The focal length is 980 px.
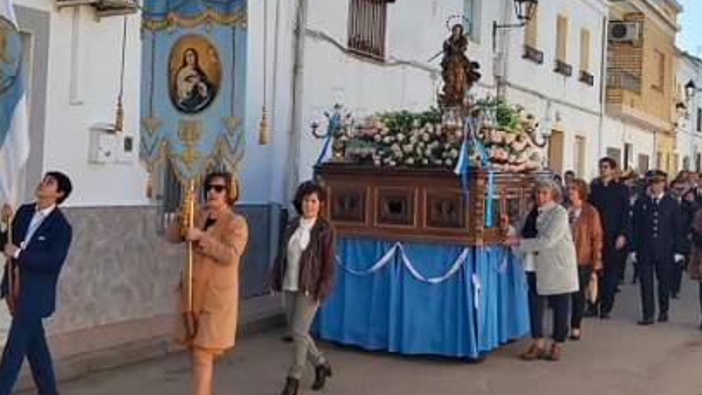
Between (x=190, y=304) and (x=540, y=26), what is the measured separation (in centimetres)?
1637

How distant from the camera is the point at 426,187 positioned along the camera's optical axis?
931cm

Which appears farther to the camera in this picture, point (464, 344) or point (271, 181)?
point (271, 181)

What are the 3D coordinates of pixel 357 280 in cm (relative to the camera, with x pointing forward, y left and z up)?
(954, -6, -79)

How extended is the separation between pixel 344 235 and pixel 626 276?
9.49 metres

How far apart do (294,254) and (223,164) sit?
105 cm

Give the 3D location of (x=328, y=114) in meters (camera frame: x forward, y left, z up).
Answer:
(12.90, 0.30, 1.09)

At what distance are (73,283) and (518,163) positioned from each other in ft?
14.4

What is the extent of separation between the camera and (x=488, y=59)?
18362 millimetres

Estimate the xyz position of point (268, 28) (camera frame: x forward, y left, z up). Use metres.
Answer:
(11.83, 1.01, 2.06)

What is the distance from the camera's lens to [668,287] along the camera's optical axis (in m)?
12.4

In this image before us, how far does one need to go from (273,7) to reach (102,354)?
211 inches

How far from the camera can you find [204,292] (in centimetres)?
593

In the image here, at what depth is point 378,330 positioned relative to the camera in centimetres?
941

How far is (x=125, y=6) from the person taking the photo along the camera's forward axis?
899 centimetres

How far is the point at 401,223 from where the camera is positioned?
940 centimetres

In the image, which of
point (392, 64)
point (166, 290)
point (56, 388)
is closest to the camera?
point (56, 388)

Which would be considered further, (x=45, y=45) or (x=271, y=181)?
(x=271, y=181)

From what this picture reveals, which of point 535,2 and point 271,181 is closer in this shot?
point 271,181

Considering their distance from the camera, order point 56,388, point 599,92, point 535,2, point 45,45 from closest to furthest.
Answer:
point 56,388 → point 45,45 → point 535,2 → point 599,92

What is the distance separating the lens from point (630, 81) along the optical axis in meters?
27.7

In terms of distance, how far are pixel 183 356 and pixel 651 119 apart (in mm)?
24210

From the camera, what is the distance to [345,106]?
13791mm
